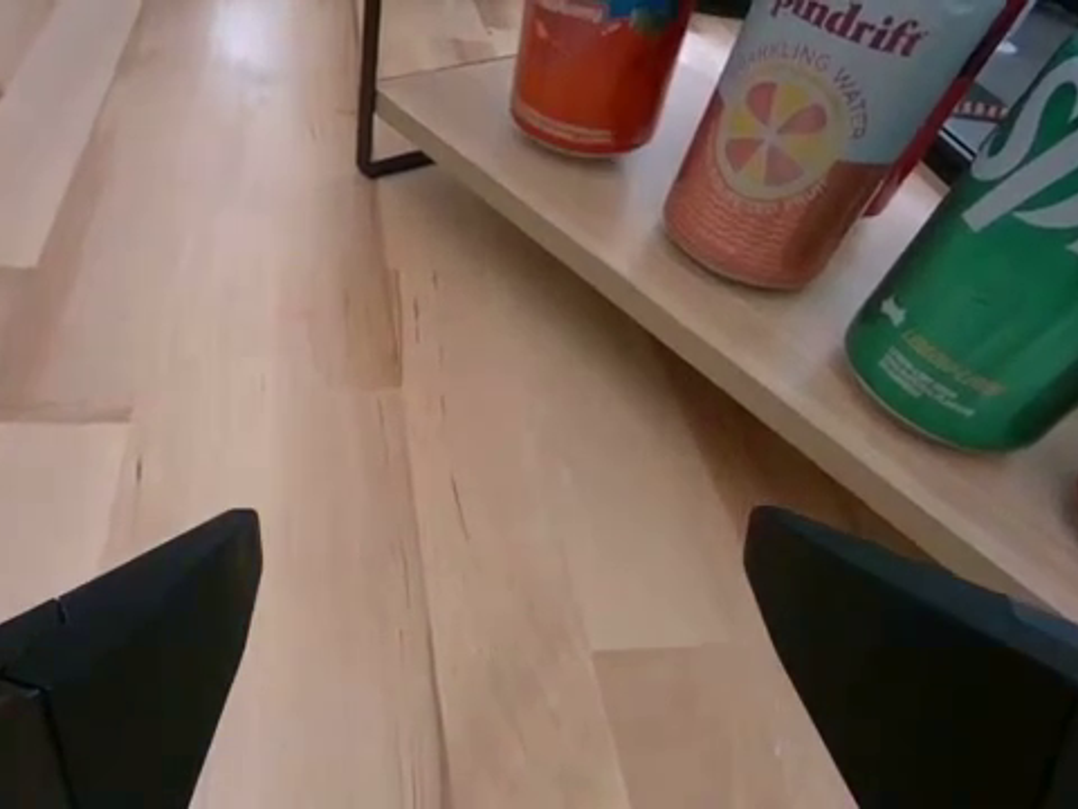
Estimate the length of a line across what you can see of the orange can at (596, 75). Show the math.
True size ≈ 6.4 cm
Opposite edges: (515, 70), (669, 81)
Size in the image = √((669 − 515)² + (81 − 70)²) = 154 px
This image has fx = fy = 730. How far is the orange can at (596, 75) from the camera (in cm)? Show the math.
Depth = focal length × true size / size in the image = 730 × 6.4 / 154 = 30.3 cm
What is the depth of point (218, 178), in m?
0.341
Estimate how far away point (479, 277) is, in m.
0.326
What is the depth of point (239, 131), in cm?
37.4
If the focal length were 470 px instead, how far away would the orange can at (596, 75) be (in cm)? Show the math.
Depth = focal length × true size / size in the image = 470 × 6.4 / 154 = 19.5 cm
